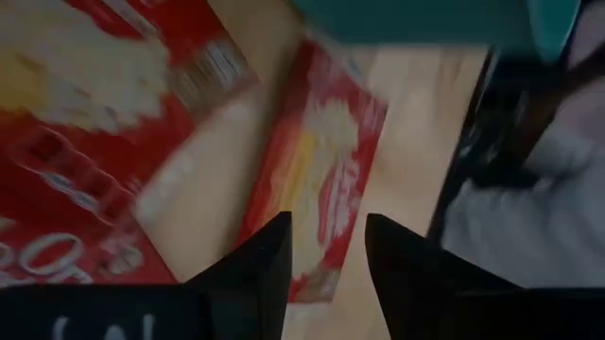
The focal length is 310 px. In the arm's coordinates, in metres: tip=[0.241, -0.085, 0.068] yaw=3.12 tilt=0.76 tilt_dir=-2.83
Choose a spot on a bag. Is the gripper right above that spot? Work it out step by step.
Bag: pixel (321, 179)
Where the gripper would land: (224, 194)
Gap right in the image ≈ 0.070 m
Gap up in the image ≈ 0.002 m
Image right, in the arm's axes = (cos(yaw), sin(yaw)) = (cos(3.12), sin(3.12)) = (-1.000, 0.022)
Image up, in the arm's axes = (-sin(yaw), cos(yaw)) = (-0.022, -1.000)
Move = gap right · image right + gap up · image up = 0.070 · (-1.000, 0.022) + 0.002 · (-0.022, -1.000) = (-0.070, 0.000) m
Goal = tip + move = (0.241, -0.085) + (-0.070, 0.000) = (0.171, -0.085) m
Length of the move = √((-0.070)² + 0.000²) = 0.070 m
Lined up (within 0.02 m)? 0.070 ≥ 0.02, so no
